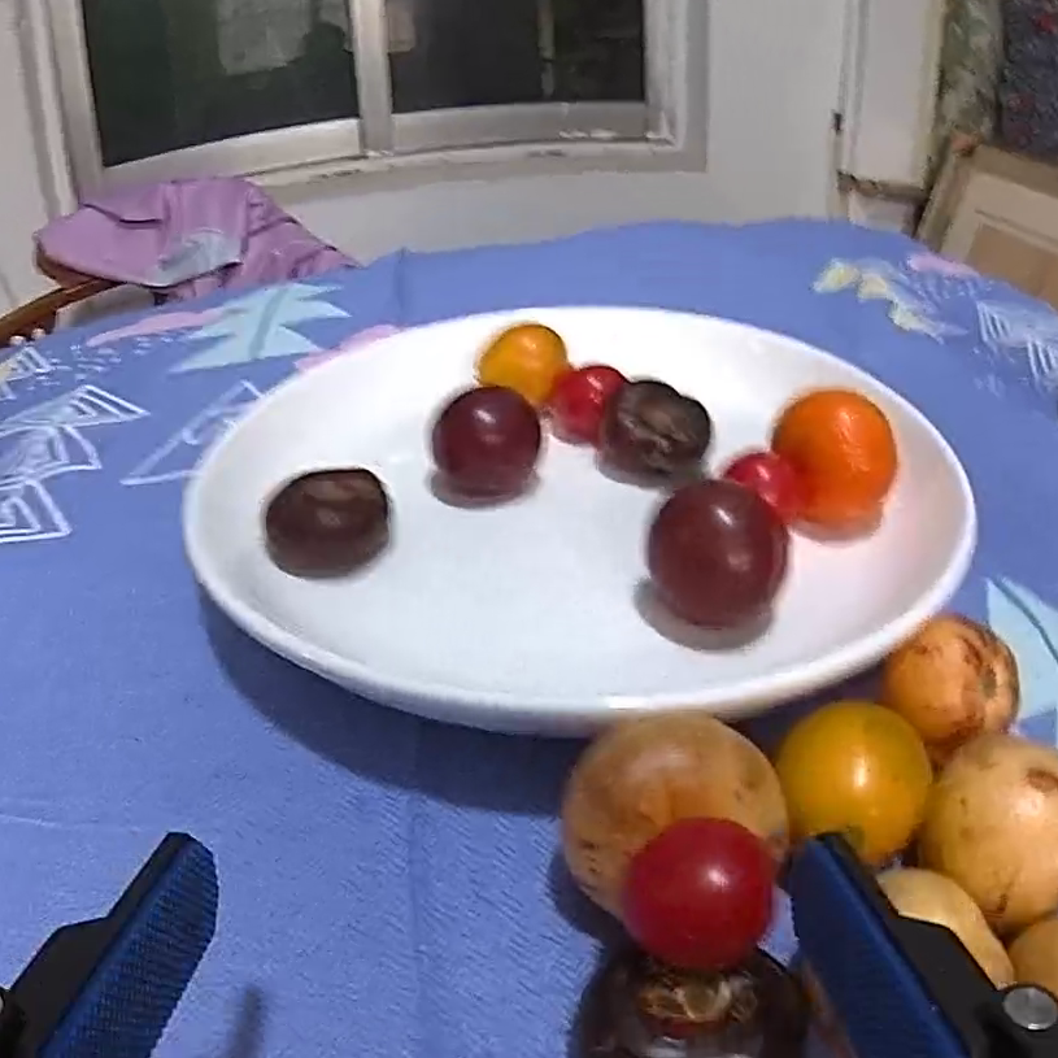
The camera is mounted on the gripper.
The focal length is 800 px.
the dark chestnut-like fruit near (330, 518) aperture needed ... 40 mm
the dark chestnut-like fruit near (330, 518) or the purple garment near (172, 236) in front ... the dark chestnut-like fruit
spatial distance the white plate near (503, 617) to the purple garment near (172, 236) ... 979 mm
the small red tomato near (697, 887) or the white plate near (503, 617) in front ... the small red tomato
